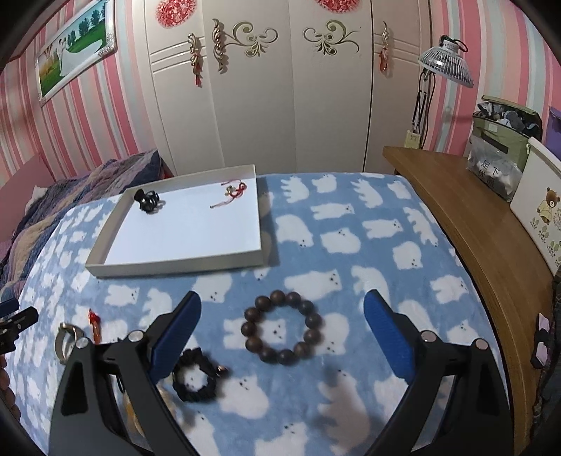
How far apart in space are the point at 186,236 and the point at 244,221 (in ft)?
0.346

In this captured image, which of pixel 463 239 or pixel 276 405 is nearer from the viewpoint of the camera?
pixel 276 405

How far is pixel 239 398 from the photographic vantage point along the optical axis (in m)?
0.177

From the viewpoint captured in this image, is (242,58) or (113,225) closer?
(113,225)

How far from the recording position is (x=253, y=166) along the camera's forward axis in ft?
1.462

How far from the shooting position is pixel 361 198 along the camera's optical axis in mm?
398

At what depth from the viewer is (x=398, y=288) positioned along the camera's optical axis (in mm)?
259

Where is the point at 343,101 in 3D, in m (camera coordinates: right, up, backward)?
(0.313, 0.656, -0.915)

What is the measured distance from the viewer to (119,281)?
0.283 m

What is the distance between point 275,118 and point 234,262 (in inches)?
36.69

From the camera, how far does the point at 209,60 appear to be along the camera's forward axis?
738mm

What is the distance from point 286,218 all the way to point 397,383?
0.989ft

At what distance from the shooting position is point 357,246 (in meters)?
0.315

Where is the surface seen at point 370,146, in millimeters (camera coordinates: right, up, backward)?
(502, 479, -1079)

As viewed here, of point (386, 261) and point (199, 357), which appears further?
point (386, 261)

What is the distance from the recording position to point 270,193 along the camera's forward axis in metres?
0.425

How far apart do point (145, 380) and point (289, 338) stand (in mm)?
205
